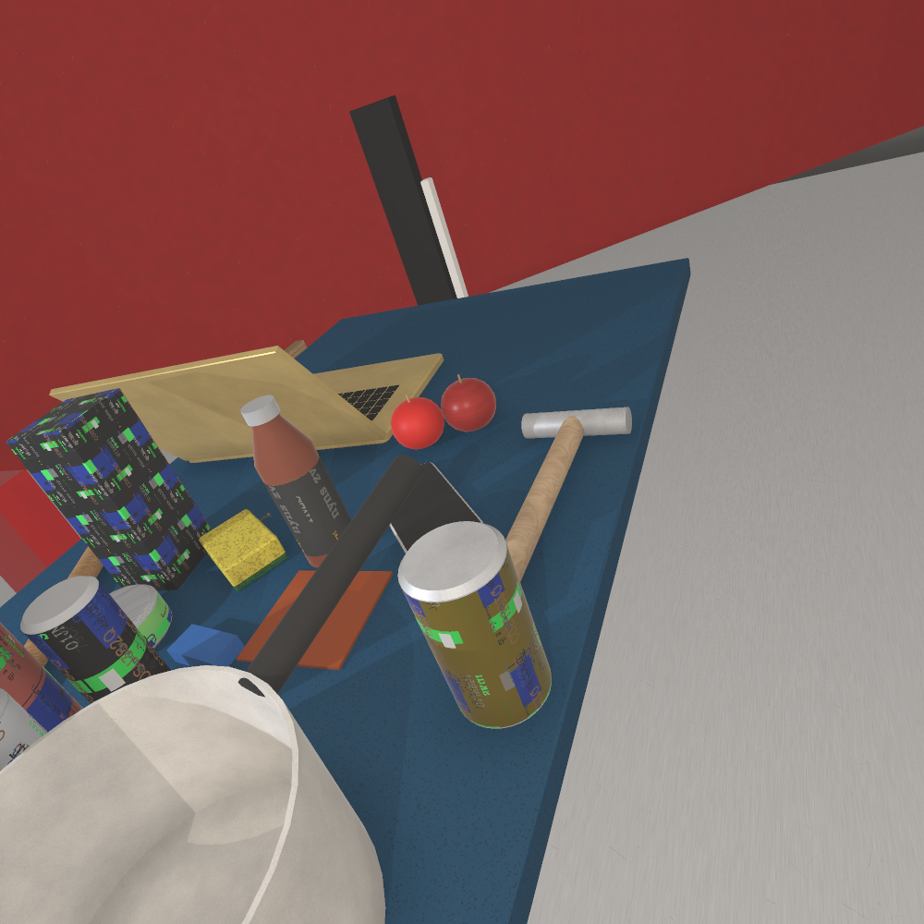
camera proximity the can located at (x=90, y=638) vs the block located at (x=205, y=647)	The can
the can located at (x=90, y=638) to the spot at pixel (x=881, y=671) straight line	1.399 m
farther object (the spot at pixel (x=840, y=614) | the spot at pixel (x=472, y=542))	The spot at pixel (x=840, y=614)
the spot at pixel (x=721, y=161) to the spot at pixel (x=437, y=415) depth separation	3.307 m
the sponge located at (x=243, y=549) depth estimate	0.621 m
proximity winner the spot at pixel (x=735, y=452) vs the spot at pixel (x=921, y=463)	The spot at pixel (x=921, y=463)
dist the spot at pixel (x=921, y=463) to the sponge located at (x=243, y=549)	1.798 m
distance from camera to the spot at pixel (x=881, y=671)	1.262 m
